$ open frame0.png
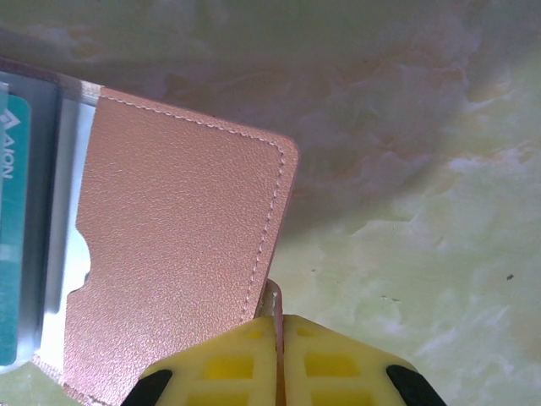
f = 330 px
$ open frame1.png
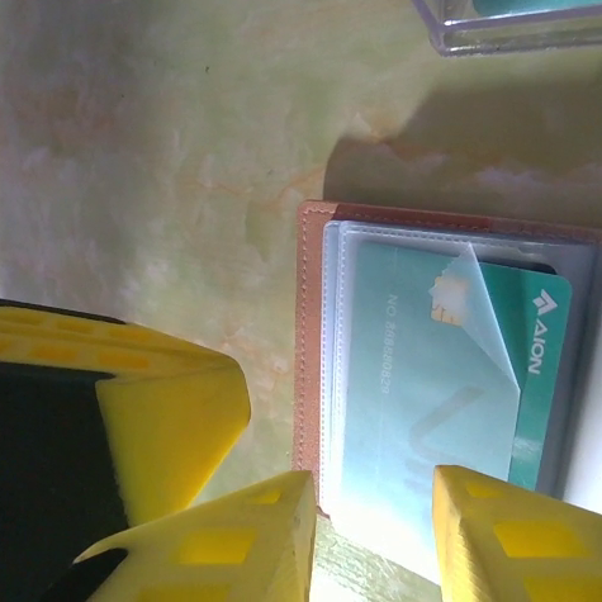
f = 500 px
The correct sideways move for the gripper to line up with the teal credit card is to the right.
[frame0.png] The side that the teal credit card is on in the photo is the left.
